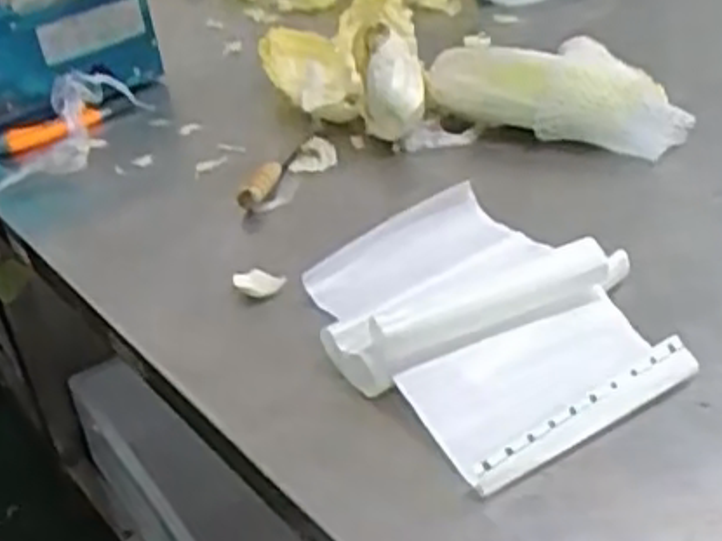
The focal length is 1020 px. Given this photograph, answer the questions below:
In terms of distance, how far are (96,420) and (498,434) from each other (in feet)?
3.395

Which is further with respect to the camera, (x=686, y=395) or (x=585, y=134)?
(x=585, y=134)

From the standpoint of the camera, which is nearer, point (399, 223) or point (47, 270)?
point (399, 223)

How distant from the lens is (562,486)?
2.437 feet

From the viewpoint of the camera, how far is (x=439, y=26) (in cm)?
164.8

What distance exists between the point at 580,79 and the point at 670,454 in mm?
496

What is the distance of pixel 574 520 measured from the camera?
0.714 meters

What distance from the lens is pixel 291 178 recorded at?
4.126ft

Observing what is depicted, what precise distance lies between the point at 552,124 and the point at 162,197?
18.98 inches

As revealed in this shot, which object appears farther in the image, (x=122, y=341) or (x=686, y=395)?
(x=122, y=341)

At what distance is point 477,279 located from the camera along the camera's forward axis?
0.876m

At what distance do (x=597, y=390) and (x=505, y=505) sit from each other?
12.3 centimetres

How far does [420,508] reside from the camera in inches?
29.43

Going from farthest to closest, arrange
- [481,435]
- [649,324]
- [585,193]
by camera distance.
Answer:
[585,193] > [649,324] > [481,435]

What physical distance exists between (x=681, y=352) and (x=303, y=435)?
314 millimetres

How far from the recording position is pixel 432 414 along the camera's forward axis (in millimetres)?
816

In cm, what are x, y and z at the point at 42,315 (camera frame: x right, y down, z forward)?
(-50.8, 7.2, 162.1)

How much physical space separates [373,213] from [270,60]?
1.709ft

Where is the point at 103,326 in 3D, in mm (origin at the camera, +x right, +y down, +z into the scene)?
(-258, 56, 1019)

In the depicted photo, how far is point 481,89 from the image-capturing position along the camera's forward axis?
4.068 ft

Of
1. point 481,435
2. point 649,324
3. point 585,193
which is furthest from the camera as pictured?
point 585,193

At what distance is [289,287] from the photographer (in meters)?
1.003

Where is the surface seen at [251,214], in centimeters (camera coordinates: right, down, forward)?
(-12.6, -6.4, 116.8)
